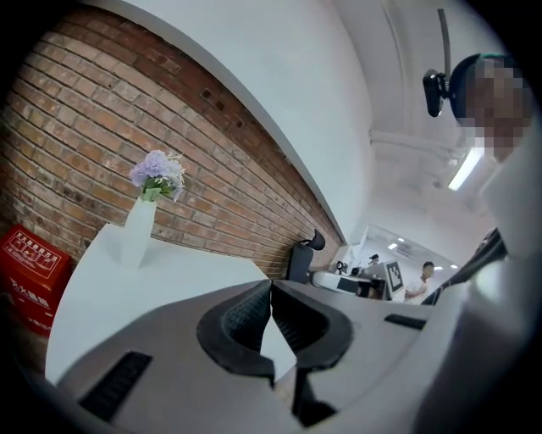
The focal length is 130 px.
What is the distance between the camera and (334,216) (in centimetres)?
131.8

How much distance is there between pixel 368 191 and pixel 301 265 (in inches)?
95.38

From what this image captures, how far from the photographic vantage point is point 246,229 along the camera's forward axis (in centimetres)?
76.0

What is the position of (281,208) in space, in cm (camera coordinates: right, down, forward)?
(7.1, -6.2, 90.7)

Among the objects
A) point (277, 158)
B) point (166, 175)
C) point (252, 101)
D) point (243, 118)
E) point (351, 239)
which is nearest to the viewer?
point (166, 175)

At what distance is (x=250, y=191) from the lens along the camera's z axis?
0.686m

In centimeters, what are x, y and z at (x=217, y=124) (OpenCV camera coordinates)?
(-23.0, -39.2, 44.8)

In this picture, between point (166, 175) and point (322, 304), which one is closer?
point (322, 304)

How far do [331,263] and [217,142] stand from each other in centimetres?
311.6

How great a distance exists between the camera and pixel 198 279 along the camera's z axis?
15.91 inches

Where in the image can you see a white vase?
[138,233]

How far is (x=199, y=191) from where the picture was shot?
0.508 m

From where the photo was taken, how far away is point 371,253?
464.6 centimetres

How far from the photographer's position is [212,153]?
1.607ft

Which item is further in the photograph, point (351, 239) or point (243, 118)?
point (351, 239)

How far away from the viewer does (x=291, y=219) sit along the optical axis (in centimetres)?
103.9

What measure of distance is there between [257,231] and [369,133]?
207.4 cm

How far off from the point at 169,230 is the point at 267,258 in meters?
0.727
